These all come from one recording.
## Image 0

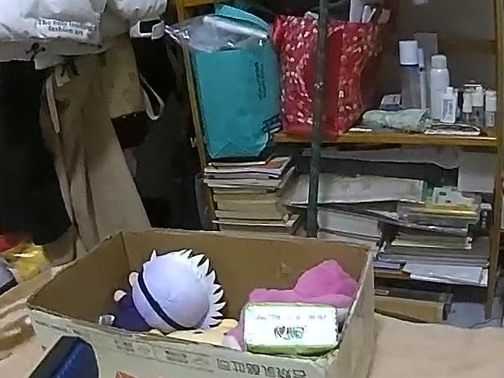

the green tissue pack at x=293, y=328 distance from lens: 27.7 centimetres
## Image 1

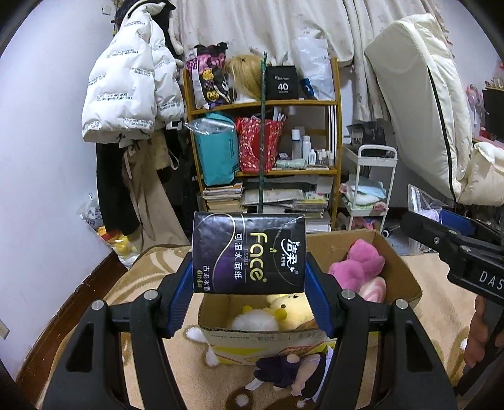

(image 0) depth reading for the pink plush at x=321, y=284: 37.4 centimetres
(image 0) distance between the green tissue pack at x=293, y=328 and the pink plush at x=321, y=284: 10.0 centimetres
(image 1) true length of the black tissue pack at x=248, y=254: 6.4 centimetres
